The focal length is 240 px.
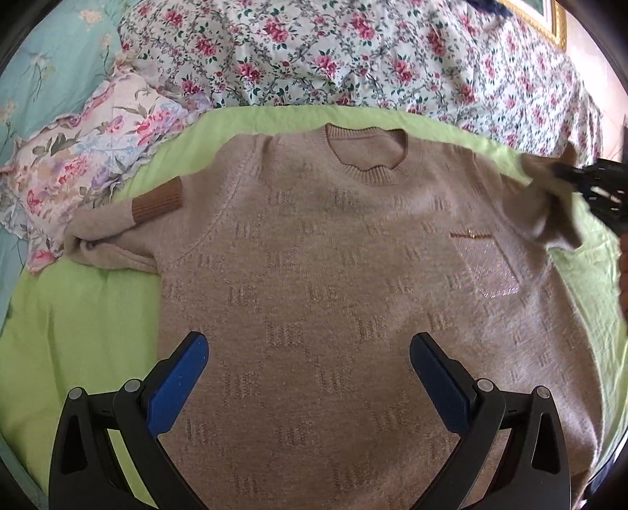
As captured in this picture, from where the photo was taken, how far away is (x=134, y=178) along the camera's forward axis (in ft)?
1.03

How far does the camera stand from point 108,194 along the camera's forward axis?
297mm

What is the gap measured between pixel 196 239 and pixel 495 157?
0.53m

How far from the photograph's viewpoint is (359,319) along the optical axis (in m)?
0.18

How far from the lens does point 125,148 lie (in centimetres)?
30.6

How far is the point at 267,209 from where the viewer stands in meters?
0.23

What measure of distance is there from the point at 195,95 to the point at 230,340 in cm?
53.4

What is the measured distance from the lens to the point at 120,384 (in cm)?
14.1

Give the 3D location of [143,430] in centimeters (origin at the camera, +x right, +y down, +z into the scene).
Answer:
(-4.5, 4.6, 4.1)

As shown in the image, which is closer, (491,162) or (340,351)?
(340,351)

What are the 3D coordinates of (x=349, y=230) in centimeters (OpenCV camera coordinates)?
(3.6, -2.9, 21.8)

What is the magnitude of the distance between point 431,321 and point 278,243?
14.8 centimetres

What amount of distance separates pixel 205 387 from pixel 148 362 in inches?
2.58

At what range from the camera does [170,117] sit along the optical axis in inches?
14.26

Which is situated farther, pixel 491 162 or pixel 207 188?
pixel 491 162

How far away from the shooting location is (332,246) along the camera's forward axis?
0.690ft

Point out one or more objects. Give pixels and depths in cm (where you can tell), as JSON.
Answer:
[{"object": "glittery pocket", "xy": [491, 266], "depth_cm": 20.9}, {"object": "rose-print quilt", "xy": [353, 51]}, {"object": "lifted sleeve", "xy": [549, 204]}, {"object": "green sheet", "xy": [78, 321]}, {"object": "sweater", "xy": [314, 274], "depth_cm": 19.9}, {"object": "flowered pillow", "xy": [90, 156]}]

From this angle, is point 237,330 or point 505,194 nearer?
point 237,330
